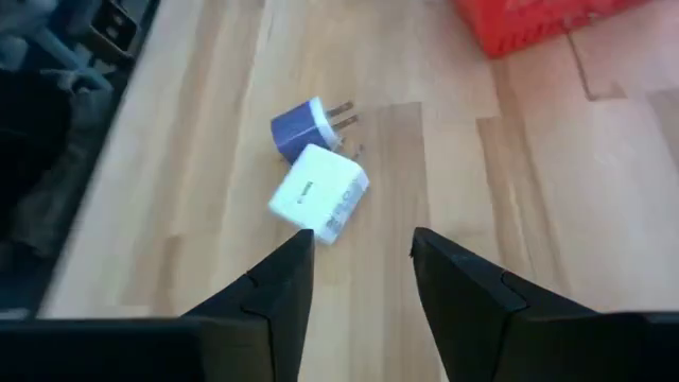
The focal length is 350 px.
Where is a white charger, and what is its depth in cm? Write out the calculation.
Location: (324, 186)
Opposite edges: (299, 226), (341, 156)
Size in the image = √((341 - 299)² + (226 - 156)²) = 82 px
Real size ≈ 4.5 cm
Depth = focal length · real size / size in the image = 350 · 4.5 / 82 = 19.2 cm
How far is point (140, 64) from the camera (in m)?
0.348
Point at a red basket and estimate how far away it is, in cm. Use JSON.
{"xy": [512, 22], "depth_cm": 18.9}
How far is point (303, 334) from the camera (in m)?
0.089
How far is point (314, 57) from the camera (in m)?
0.270
